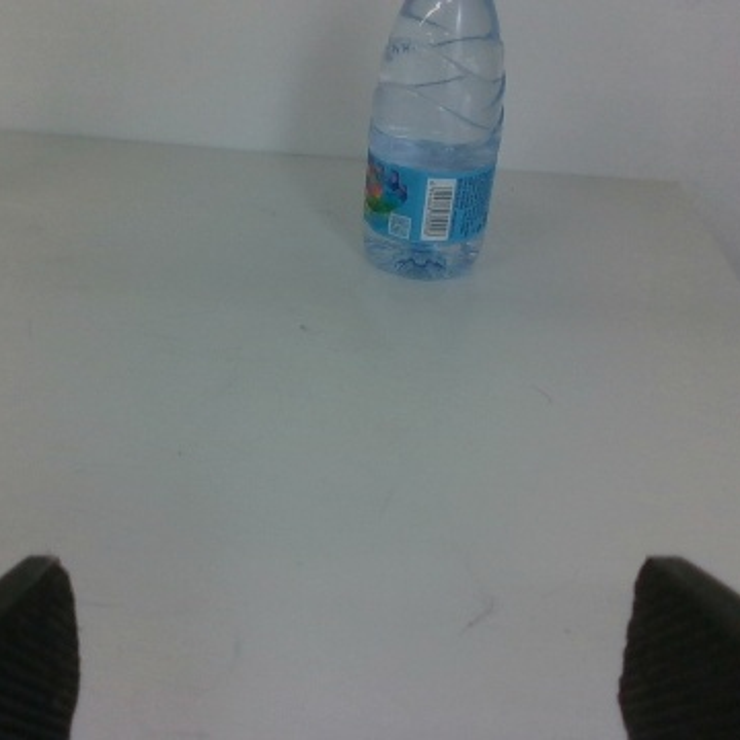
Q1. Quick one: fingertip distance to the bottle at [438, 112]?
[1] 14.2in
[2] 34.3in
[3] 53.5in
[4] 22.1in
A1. 1

